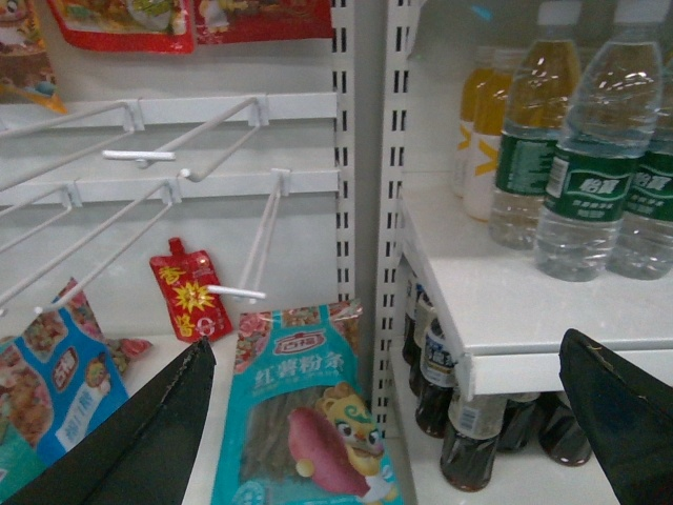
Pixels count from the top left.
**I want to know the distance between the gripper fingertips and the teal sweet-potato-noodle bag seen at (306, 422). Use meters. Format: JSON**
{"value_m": 0.423}

